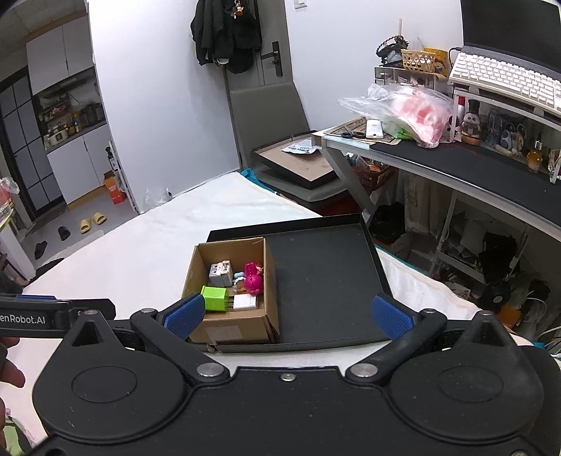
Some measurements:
Prompt: How do the spot at x=257, y=300 and the spot at x=199, y=68 compare, which is closer to the camera?
Response: the spot at x=257, y=300

Prompt: distance camera the spot at x=356, y=21
(Unit: mm)
Response: ~776 mm

Prompt: hey which is further back, the spot at x=349, y=80 or the spot at x=347, y=236
Response: the spot at x=349, y=80

Prompt: Which has more distance from the camera: the spot at x=186, y=434 or the spot at x=222, y=244?
Response: the spot at x=222, y=244

Prompt: Estimate how far the spot at x=356, y=21 lies from the spot at x=199, y=68 in the physical scene. (Unit: mm)
Response: ~1248 mm

Prompt: What's the spatial distance between the spot at x=257, y=300 and the spot at x=186, y=434? (Unit: mm)
Response: ~495 mm

